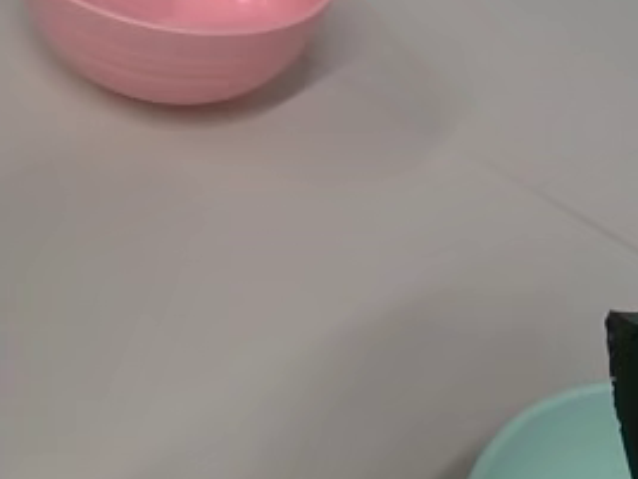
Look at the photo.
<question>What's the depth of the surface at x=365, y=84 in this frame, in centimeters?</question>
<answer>43 cm</answer>
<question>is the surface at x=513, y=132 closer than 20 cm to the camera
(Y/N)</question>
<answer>N</answer>
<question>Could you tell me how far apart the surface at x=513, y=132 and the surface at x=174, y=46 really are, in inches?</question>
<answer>7 in</answer>
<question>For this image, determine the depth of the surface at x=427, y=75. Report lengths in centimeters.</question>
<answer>45 cm</answer>
